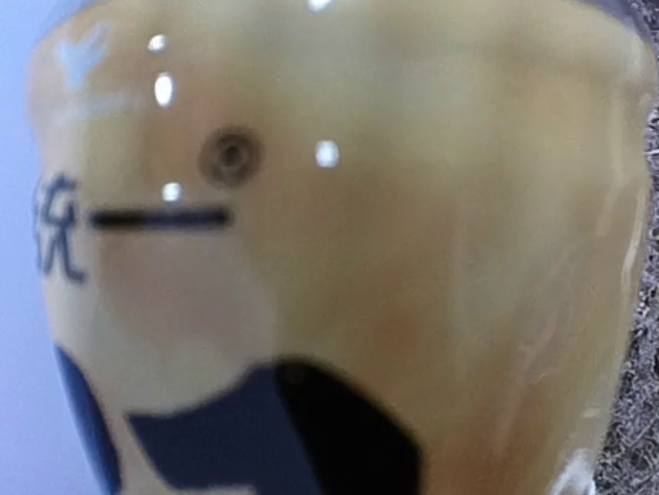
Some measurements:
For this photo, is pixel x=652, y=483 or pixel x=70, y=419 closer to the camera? pixel x=652, y=483
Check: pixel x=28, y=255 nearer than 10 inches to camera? no
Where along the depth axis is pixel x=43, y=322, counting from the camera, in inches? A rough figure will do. 21 inches
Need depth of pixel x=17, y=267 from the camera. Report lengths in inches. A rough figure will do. 21 inches
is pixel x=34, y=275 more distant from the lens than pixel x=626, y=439 yes
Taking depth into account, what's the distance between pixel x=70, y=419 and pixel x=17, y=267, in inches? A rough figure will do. 7 inches
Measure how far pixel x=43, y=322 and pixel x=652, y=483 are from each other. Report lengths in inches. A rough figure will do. 24 inches
